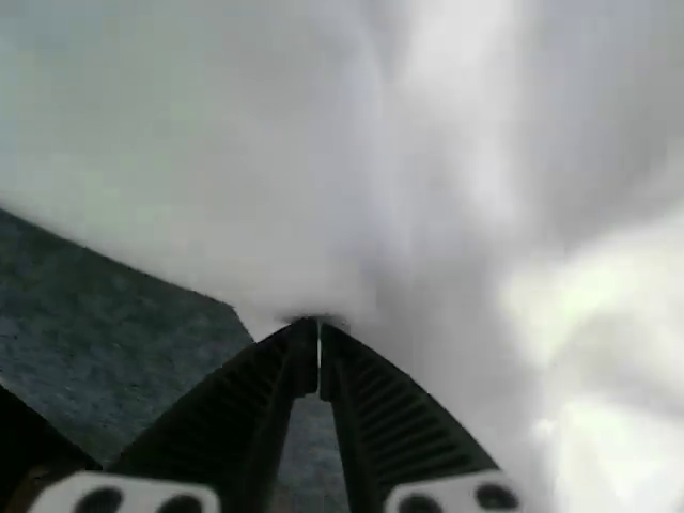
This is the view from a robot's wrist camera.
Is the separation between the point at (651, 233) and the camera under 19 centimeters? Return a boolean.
True

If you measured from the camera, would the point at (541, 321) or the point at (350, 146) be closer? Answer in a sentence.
The point at (350, 146) is nearer.

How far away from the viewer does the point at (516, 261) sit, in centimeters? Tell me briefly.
Looks like 13.1 centimeters.

